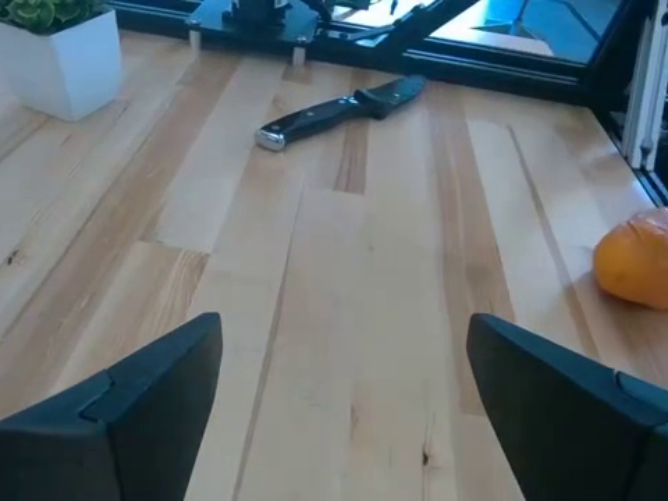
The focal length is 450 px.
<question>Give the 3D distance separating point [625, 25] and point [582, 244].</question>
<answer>approximately 263 millimeters</answer>
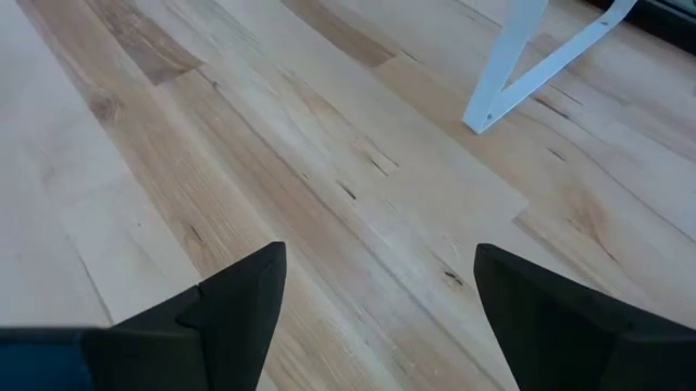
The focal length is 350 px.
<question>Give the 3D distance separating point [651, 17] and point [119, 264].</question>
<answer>approximately 445 millimeters</answer>
